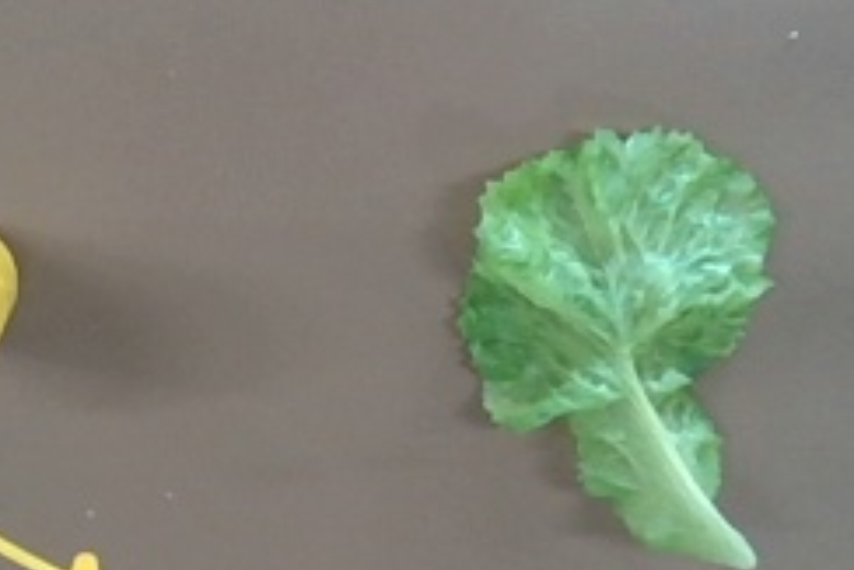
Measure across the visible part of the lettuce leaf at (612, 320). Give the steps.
Physical size ≈ 13.6 cm
Edges: (603, 498), (623, 138)
Size in the image = √((623 - 603)² + (498 - 138)²) = 361 px
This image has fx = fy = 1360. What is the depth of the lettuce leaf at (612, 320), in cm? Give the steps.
Distance = focal length × physical size / size in the image = 1360 × 13.6 / 361 = 51.2 cm
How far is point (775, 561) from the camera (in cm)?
55.1
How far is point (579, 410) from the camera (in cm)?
50.1
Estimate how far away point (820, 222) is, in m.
0.499
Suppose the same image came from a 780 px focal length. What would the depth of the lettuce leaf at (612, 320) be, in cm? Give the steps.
Distance = focal length × physical size / size in the image = 780 × 13.6 / 361 = 29.4 cm
